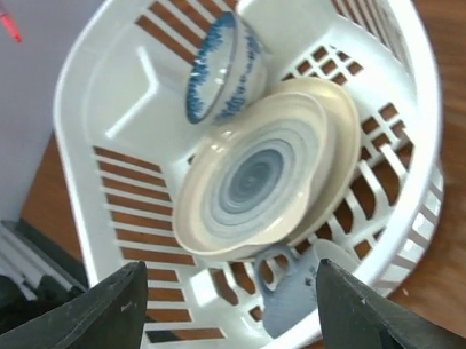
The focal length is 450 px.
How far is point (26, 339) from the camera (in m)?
0.082
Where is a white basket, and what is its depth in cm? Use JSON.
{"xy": [333, 16], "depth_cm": 46.3}
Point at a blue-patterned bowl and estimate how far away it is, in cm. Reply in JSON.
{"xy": [227, 80], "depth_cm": 41.9}
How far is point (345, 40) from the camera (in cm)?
47.2
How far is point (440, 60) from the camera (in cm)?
41.6
